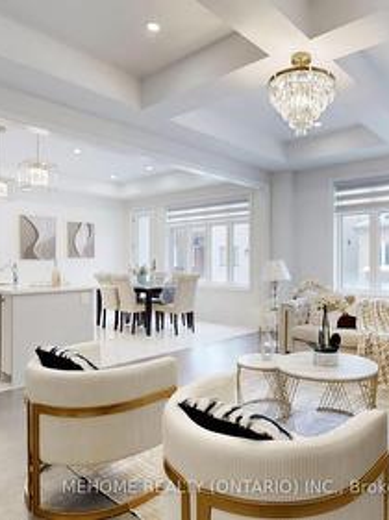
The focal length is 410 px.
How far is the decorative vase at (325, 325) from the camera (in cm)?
319.5
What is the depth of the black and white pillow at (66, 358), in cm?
211.1
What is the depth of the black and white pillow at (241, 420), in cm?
133.3
